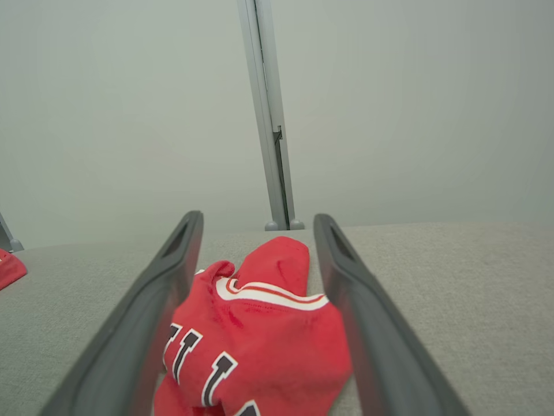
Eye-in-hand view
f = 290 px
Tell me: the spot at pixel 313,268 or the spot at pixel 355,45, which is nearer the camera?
the spot at pixel 313,268
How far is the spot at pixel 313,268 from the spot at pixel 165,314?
30 centimeters
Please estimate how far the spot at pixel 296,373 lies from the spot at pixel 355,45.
63 centimeters
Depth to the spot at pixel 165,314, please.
7 centimeters
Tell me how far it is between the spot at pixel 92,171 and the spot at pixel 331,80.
71 centimeters
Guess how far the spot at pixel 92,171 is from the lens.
80 centimeters
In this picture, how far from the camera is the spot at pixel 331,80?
62 centimeters
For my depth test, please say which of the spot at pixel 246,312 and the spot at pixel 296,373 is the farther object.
the spot at pixel 246,312
